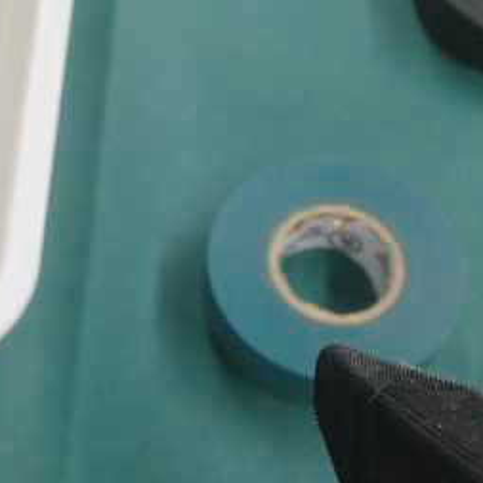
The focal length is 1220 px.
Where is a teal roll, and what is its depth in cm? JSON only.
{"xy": [354, 210], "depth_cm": 33.7}
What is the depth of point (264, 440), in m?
0.326
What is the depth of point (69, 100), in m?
0.372
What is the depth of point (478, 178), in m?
0.365
